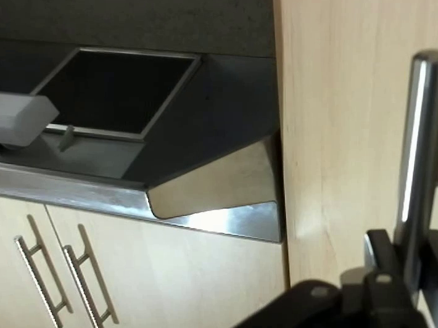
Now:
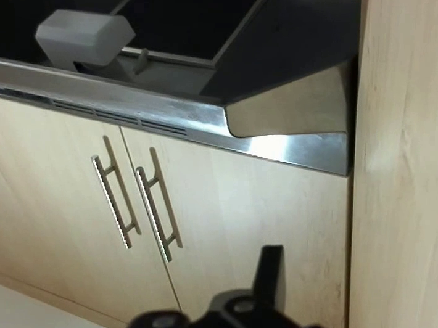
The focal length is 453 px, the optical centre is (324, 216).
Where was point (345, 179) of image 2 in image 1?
[279, 246]
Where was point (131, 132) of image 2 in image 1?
[57, 210]
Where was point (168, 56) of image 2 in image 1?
[95, 132]
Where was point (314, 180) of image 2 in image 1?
[249, 248]
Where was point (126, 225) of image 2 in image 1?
[56, 305]
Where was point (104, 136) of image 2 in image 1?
[28, 215]
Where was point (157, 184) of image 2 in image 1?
[88, 261]
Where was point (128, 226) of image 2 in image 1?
[57, 306]
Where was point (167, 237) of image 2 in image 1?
[101, 314]
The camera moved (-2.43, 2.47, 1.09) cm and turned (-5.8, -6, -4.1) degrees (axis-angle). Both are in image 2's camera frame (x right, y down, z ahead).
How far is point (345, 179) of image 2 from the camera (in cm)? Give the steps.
Same point in image 1: (279, 246)
Lens distortion: small
Corrected for the turn = (279, 246) rotated by (5.8, 6, 4.1) degrees = (326, 198)
Parallax in x = 326 - 345 = -19 px
Pixels from centre = 326 - 324 = 2 px
Depth = (focal length × move right - pixels from centre × move ahead) / parallax = (453 × (-2.43) - 2 × 1.09) / (-19) = (-1100.79 - 2.18) / (-19) = -1102.97 / (-19) = 58.1 cm
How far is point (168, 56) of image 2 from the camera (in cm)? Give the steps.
Same point in image 1: (95, 132)
Lens distortion: small
Corrected for the turn = (95, 132) rotated by (5.8, 6, 4.1) degrees = (155, 74)
Parallax in y = 74 - 56 = 18 px
Pixels from centre = 74 - 216 = -142 px
Depth = (focal length × move down - pixels from centre × move ahead) / parallax = (453 × 2.47 - (-142) × 1.09) / 18 = (1118.91 - (-154.78)) / 18 = 1273.69 / 18 = 70.8 cm
